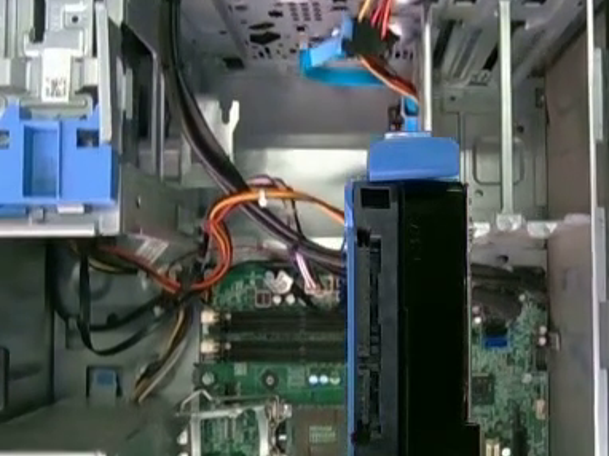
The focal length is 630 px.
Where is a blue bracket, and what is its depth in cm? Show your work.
Location: (13, 165)
Edge pixels: (28, 120), (28, 209)
Span in pixels = 209 - 120 = 89 px
True span ~ 4.2 cm
Depth = focal length * true span / span in pixels = 630 * 4.2 / 89 = 29.7 cm
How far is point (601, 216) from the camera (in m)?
0.297
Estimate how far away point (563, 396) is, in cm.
41.2
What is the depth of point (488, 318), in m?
0.441
